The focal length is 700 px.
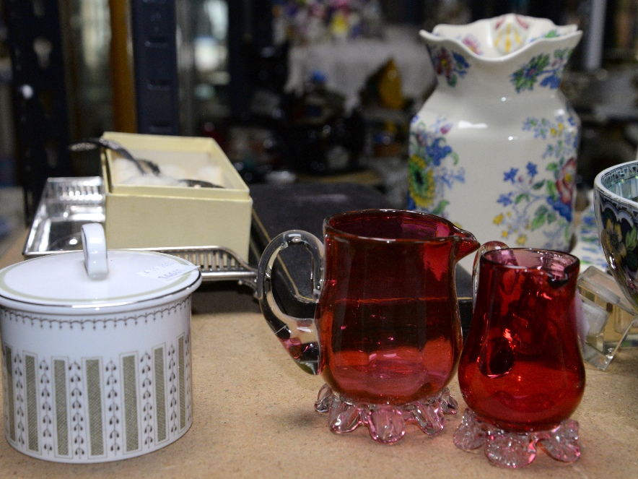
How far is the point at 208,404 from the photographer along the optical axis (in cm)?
48

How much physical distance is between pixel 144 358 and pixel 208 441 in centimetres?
7

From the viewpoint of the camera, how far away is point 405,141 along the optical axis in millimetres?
1915

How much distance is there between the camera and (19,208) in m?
2.09

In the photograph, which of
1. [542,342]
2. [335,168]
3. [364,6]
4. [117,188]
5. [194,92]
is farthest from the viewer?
[364,6]

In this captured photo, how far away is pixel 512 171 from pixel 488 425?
13.3 inches

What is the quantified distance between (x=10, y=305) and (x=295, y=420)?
19cm

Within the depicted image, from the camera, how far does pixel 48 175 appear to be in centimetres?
95

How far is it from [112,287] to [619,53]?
9.45 feet

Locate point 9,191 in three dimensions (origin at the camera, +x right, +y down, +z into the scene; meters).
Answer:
(-0.94, -0.15, 2.15)

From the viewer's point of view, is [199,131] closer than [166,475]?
No

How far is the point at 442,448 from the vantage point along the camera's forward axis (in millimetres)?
428

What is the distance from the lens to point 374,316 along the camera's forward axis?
1.34ft

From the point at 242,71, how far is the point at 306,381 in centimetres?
187

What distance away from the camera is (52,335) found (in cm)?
39

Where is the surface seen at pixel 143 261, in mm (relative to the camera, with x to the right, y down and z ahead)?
(-110, 14, 444)

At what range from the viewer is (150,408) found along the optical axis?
411 millimetres

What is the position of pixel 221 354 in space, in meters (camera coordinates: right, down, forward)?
(-0.08, 0.09, 0.57)

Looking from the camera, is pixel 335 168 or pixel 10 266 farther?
pixel 335 168

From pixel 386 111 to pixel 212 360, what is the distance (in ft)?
5.10

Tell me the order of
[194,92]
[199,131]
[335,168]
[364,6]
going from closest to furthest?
[335,168] → [199,131] → [194,92] → [364,6]

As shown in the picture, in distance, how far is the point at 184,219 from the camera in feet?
2.05
